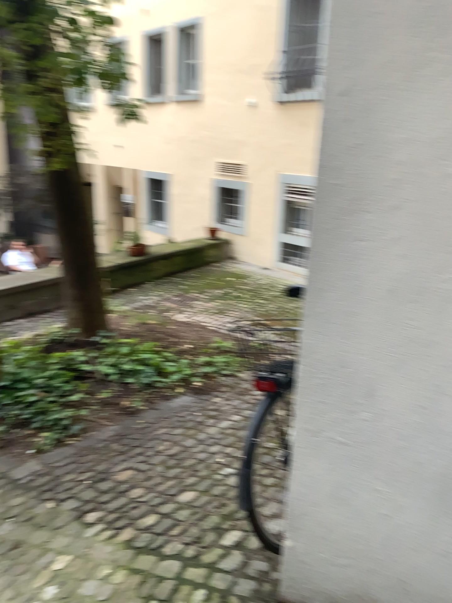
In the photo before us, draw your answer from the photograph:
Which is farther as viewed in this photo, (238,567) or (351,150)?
(238,567)

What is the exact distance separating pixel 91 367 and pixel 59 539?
1.84 m

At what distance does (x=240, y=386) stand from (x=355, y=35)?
3033 millimetres

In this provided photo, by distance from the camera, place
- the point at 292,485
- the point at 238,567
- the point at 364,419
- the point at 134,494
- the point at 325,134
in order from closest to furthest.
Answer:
1. the point at 325,134
2. the point at 364,419
3. the point at 292,485
4. the point at 238,567
5. the point at 134,494

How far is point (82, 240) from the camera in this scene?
4414 mm

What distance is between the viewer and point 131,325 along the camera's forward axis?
4.86m

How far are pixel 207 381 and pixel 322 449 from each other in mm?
2445

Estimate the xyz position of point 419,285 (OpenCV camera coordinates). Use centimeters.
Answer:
(50, -3, 129)

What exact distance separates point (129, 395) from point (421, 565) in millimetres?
2507

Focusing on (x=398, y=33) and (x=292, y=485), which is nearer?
(x=398, y=33)

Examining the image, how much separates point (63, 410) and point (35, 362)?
0.60 meters

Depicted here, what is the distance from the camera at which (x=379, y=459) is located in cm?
146

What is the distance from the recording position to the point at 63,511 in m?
2.35

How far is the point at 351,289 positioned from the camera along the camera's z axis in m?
1.39

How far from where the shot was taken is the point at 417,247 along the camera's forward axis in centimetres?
127

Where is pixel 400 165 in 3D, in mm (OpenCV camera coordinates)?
(435, -323, 1248)

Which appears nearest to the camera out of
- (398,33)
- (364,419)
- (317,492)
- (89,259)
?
(398,33)

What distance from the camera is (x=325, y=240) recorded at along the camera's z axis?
1.41m

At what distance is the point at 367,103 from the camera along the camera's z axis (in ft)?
4.11

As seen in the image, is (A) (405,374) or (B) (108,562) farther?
(B) (108,562)

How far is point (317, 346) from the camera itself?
1496 millimetres

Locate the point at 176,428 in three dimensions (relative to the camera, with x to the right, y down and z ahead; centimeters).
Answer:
(-31, 85, 319)

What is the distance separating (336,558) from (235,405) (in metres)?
1.97
